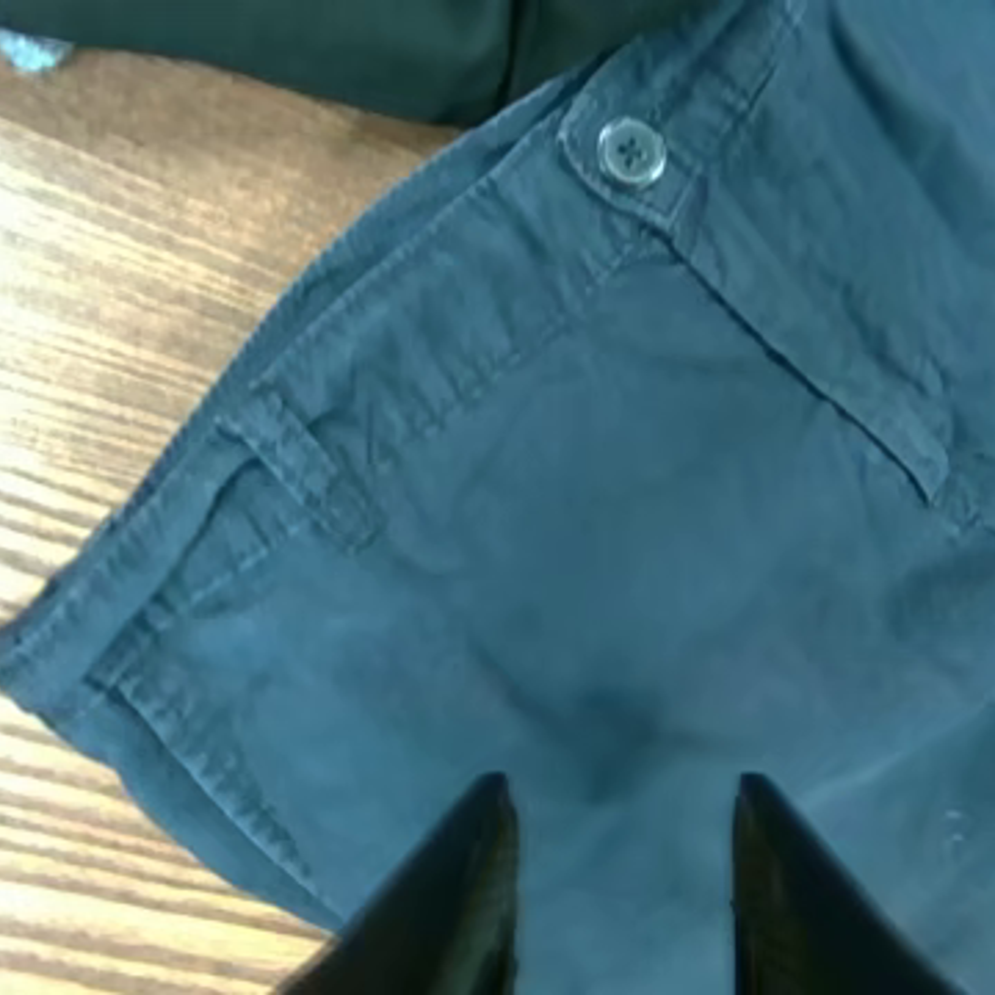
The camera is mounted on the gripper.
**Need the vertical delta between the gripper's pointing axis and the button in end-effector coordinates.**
0.052 meters up

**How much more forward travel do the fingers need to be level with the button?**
0.174 meters

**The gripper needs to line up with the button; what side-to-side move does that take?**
0.001 meters right

